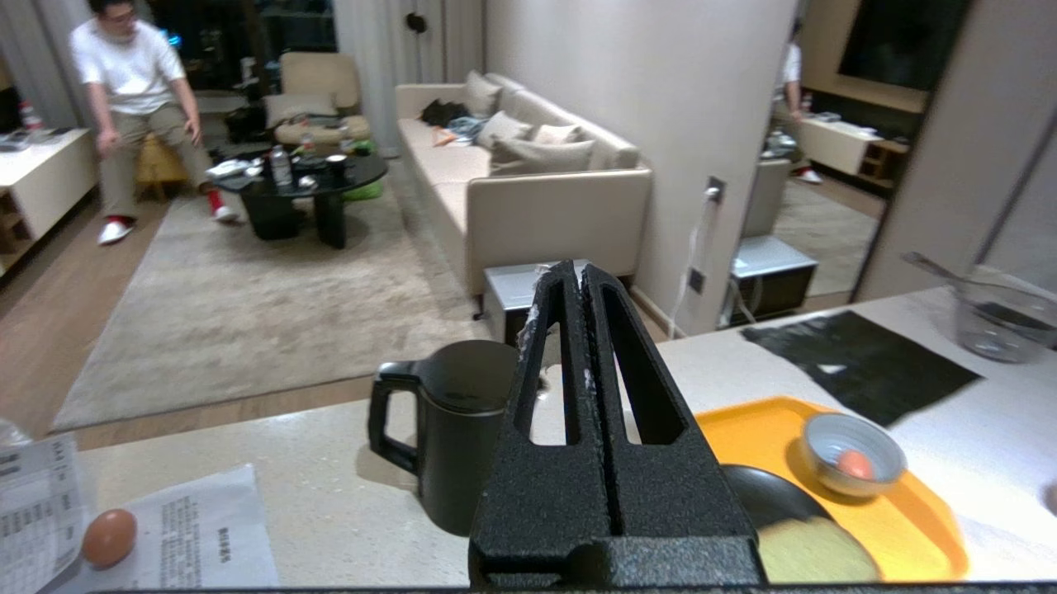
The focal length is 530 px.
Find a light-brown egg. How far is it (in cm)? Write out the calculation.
Pixel: (108, 543)
Edge pixels: (93, 520), (127, 555)
Size in the image = sqrt((127 - 93)**2 + (555 - 520)**2) = 49 px
Physical size ~ 5.0 cm
Depth = focal length * physical size / size in the image = 530 * 5.0 / 49 = 54.1 cm
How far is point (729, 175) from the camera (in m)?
1.99
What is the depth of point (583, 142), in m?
2.40
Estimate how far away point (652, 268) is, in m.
2.59
